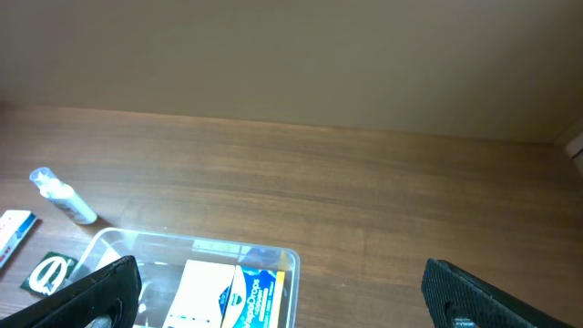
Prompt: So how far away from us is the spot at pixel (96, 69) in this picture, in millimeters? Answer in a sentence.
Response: Along the camera's viewing axis, the spot at pixel (96, 69) is 719 mm out.

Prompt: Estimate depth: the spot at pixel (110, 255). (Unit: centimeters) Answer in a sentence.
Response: The spot at pixel (110, 255) is at a depth of 47.2 cm.

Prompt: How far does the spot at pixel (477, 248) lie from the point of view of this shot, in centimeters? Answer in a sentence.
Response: The z-distance from the camera to the spot at pixel (477, 248) is 53.3 cm.

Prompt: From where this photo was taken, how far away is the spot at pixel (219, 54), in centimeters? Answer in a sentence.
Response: The spot at pixel (219, 54) sits 64.3 cm from the camera.

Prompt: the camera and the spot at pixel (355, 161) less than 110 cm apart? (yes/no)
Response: Yes

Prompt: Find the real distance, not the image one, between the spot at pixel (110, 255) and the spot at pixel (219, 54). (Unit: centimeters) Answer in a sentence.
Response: The direct distance between the spot at pixel (110, 255) and the spot at pixel (219, 54) works out to 44.4 cm.

